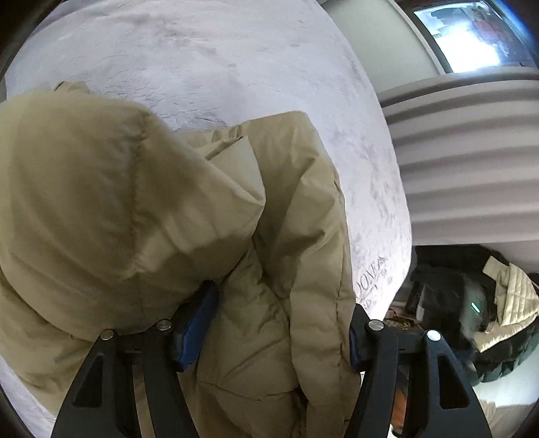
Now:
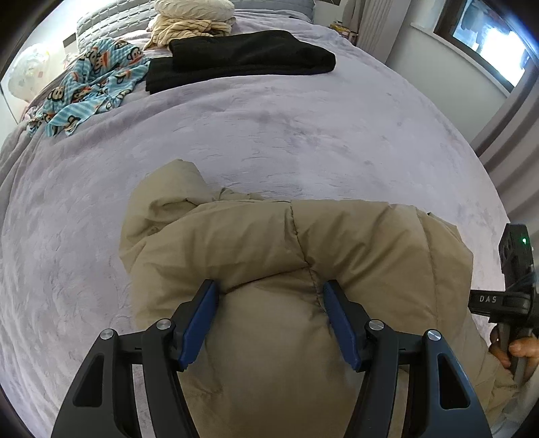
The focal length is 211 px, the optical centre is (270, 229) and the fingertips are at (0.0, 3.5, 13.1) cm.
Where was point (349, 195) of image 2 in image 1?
[196, 91]
